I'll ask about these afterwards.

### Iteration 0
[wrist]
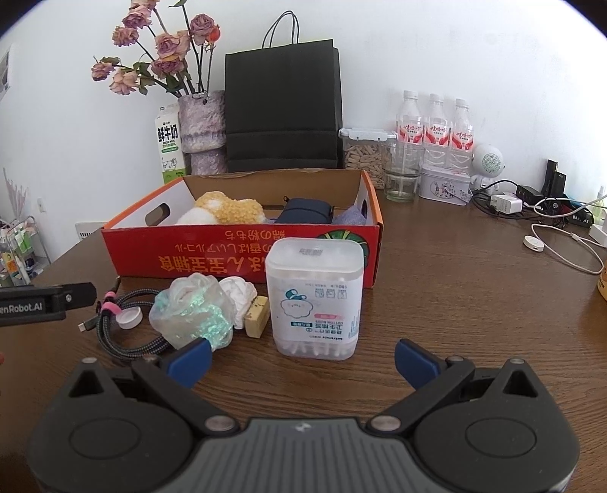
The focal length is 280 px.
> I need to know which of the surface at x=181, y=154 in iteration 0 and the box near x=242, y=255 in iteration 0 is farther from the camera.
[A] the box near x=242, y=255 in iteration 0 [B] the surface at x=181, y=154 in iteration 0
B
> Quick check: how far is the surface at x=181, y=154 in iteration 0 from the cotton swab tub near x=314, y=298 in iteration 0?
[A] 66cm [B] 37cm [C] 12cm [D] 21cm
A

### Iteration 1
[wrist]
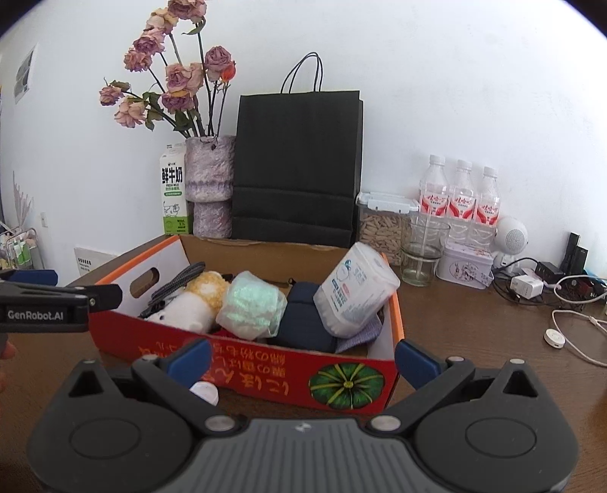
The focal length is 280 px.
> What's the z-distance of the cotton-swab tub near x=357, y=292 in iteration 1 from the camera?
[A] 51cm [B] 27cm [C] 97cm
B
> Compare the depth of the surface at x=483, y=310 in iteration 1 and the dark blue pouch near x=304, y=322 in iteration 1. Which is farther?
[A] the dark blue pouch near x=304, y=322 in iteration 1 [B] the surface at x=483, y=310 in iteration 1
B
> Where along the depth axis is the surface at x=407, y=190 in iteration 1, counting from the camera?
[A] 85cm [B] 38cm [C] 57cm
C
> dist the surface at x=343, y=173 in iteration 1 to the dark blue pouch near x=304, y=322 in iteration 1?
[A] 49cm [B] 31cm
B
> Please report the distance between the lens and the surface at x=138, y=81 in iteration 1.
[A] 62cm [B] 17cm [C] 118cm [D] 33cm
A
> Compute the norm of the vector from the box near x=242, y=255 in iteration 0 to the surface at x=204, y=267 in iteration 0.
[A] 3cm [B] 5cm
B
